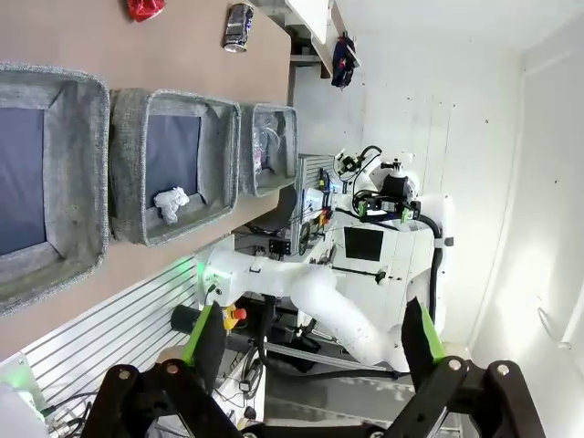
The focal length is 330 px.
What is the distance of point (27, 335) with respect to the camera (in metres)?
0.30

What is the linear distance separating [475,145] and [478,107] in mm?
411

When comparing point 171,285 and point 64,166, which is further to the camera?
point 171,285

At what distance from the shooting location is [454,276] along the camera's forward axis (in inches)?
136.52

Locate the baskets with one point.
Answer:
(174,105)

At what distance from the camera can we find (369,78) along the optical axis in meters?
3.25

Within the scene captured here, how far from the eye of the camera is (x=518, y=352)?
7.396ft

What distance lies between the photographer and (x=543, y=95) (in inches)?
88.52

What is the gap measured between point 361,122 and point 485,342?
2826 mm

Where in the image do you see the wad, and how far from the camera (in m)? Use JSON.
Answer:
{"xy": [171, 200], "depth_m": 0.535}

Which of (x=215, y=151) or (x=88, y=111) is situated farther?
(x=215, y=151)

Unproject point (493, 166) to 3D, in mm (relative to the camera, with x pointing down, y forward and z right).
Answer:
(-603, 3042, 2079)

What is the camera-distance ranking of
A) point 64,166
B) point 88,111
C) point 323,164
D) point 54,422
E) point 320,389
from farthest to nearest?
point 320,389, point 323,164, point 54,422, point 64,166, point 88,111

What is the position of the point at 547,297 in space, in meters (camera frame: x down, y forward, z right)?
(0.559, 1.957, 1.911)

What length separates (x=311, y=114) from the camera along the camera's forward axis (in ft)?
11.62

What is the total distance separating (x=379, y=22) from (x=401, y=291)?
2957 mm

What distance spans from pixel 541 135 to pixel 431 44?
1.47 m

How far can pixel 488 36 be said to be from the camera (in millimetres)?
2523

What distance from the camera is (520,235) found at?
8.824 ft
